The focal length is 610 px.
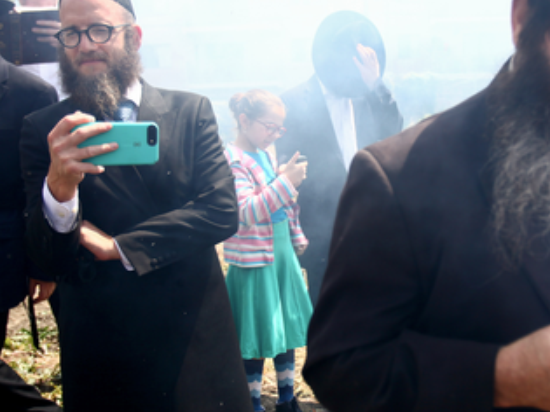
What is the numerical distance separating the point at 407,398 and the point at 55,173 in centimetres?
145

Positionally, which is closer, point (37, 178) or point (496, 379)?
point (496, 379)

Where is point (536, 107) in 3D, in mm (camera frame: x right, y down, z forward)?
(614, -232, 1353)

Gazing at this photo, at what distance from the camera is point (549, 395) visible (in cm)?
107

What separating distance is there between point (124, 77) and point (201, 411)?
1348 millimetres

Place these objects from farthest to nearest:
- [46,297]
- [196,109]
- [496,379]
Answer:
[46,297], [196,109], [496,379]

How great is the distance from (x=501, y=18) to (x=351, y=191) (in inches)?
211

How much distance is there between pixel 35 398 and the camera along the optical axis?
3.69m

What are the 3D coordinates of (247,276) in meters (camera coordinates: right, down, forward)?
(-0.16, 0.43, 3.73)

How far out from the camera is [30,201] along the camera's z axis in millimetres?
2318

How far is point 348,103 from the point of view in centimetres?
425

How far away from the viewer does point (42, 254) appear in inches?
86.7

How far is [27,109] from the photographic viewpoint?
3.06 m

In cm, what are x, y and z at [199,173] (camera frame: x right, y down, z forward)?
(-29, -13, 246)

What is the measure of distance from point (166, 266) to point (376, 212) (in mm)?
1270

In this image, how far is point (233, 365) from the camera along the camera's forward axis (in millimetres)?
2443

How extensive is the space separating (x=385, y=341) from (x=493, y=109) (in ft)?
1.99

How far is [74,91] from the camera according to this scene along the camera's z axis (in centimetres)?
251

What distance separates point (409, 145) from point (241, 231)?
7.79 ft

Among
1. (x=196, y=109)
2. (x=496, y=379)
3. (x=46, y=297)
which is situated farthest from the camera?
(x=46, y=297)

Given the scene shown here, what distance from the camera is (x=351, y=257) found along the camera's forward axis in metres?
1.30

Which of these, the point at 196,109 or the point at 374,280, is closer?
the point at 374,280

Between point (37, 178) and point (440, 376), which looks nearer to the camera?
point (440, 376)
